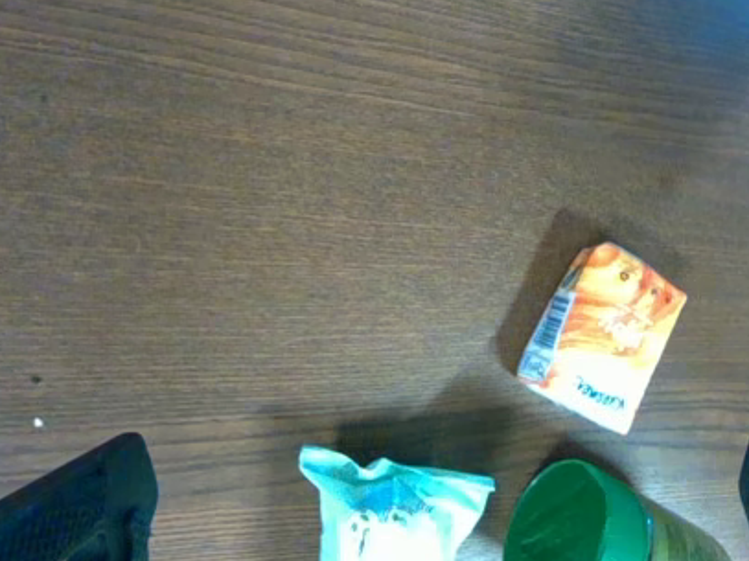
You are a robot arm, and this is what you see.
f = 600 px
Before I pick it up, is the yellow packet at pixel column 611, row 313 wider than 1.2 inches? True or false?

True.

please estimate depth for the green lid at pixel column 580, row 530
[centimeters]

24.2 centimeters.

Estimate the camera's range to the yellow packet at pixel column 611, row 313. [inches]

10.8 inches.

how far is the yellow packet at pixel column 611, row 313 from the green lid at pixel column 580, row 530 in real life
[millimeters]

93 millimeters.

